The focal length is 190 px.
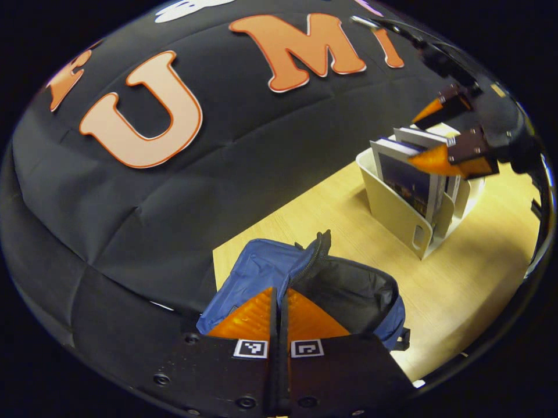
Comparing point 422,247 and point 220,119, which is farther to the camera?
point 220,119

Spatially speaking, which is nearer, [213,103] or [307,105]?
[213,103]

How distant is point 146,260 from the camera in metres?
0.48

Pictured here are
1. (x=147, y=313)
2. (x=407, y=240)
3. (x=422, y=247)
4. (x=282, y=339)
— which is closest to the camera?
(x=282, y=339)

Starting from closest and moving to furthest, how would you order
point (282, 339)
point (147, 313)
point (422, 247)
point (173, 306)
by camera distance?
point (282, 339)
point (422, 247)
point (147, 313)
point (173, 306)

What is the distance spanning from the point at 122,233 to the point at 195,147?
37.6 cm

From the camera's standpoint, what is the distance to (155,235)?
1.641ft

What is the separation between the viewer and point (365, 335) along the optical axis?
0.201 feet

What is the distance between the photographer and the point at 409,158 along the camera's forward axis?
0.24m

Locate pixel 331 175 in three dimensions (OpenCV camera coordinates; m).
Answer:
(0.198, -0.145, 0.668)

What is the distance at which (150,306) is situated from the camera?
46.0 centimetres

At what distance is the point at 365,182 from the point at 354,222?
14.2cm

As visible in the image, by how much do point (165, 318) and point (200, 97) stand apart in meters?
0.79

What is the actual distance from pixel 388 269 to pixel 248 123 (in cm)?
52.0

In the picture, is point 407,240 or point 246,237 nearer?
point 407,240

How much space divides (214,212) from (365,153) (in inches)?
18.89

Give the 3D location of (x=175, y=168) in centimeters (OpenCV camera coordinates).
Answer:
(-27.8, -12.7, 43.4)

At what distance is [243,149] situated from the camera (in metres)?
0.48

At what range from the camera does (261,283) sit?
37.0 centimetres

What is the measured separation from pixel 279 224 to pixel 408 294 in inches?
18.12

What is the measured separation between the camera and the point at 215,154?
45.5cm

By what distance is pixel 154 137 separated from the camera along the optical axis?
0.35 metres

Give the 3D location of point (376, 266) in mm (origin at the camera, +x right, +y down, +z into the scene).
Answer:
(224, 147, 362)
